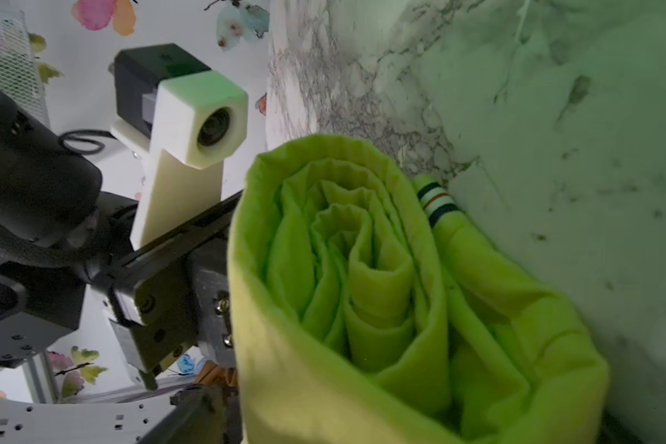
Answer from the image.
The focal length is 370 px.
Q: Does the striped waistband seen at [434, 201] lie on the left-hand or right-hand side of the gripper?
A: Right.
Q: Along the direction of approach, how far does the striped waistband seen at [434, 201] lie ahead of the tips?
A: About 0.056 m.
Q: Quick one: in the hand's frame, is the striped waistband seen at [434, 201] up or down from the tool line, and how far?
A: Up 0.030 m.
